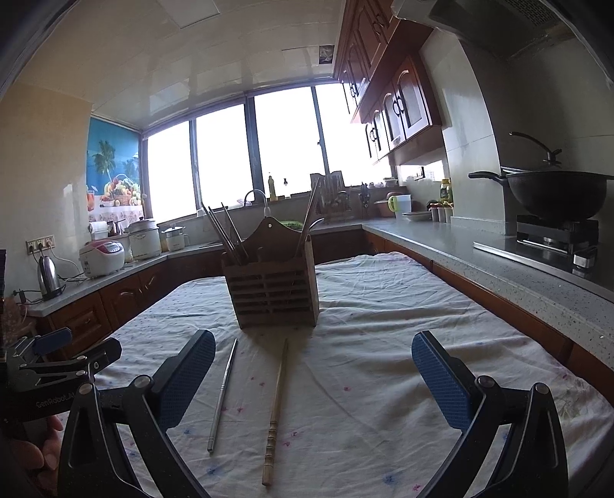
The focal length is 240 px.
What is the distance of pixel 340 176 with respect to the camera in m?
1.854

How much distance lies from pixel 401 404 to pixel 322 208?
67.44 inches

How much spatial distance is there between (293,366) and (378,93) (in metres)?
1.627

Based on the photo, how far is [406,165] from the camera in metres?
1.820

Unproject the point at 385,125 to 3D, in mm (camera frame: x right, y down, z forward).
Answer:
(494, -923, 1348)

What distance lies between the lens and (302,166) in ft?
6.847

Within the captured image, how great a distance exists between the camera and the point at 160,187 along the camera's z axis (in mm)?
2100

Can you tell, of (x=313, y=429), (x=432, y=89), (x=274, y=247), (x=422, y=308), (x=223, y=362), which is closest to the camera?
(x=313, y=429)

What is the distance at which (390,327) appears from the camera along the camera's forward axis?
1.080 ft

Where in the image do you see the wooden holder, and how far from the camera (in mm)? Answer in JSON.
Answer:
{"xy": [273, 287], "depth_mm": 375}

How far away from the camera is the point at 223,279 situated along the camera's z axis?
75.5cm

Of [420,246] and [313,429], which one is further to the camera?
[420,246]

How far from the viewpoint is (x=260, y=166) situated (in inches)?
81.88

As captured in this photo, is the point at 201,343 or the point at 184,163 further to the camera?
the point at 184,163

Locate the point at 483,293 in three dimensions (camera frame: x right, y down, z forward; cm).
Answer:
(30.5, 5.5, 33.5)

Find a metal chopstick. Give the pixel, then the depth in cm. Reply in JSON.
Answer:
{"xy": [221, 397], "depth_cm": 22.1}

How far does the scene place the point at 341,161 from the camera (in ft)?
6.827

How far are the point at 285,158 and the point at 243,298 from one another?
1988 millimetres

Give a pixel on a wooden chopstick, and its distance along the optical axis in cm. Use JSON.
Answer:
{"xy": [277, 410], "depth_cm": 20.0}

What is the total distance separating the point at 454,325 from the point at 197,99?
2.667 m
